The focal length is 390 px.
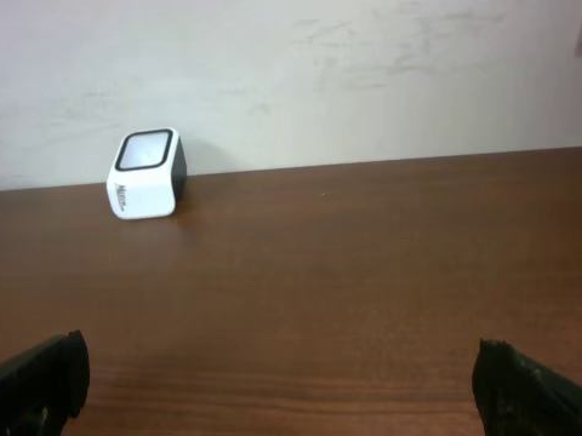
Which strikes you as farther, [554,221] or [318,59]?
[318,59]

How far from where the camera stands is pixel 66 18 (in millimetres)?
534

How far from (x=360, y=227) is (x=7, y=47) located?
57.5 cm

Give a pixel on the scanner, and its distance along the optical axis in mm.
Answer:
(146, 176), 504 mm

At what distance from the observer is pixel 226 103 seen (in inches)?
22.92

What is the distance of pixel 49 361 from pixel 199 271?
33.5cm

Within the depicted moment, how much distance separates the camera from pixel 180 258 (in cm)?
43.9

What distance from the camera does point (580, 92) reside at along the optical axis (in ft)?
1.787

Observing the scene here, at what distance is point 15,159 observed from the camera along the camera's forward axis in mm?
650

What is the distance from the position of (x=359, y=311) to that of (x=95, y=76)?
515 millimetres

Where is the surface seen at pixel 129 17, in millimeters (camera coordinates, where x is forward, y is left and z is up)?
(530, 224, 278)

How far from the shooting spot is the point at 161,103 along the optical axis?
23.15 inches

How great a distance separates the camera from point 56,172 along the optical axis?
0.659 m

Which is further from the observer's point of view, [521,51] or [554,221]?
[521,51]

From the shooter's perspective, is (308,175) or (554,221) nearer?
(554,221)

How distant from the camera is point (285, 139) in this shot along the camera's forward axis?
1.987ft

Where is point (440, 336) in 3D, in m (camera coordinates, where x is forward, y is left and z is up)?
(0.310, -0.116, -0.092)

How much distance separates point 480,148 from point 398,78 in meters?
0.166
